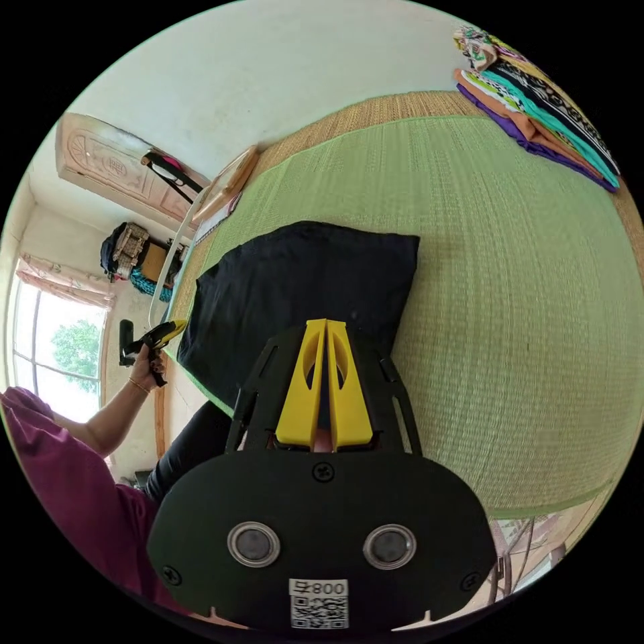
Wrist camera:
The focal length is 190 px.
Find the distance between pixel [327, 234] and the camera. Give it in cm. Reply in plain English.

In this image, the depth of pixel [327, 234] is roughly 32.7 cm.

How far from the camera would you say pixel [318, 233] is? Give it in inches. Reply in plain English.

Relative to the camera, pixel [318, 233] sits at a depth of 13.3 in.

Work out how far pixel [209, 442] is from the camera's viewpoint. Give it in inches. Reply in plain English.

Pixel [209, 442] is at a depth of 13.6 in.

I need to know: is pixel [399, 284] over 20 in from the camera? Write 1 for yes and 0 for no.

0

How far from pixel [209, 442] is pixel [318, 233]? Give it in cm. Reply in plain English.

In the real scene, pixel [318, 233] and pixel [209, 442] are separated by 52.4 cm, point to point.

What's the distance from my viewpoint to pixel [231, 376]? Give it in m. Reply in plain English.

Pixel [231, 376] is at a depth of 0.366 m.

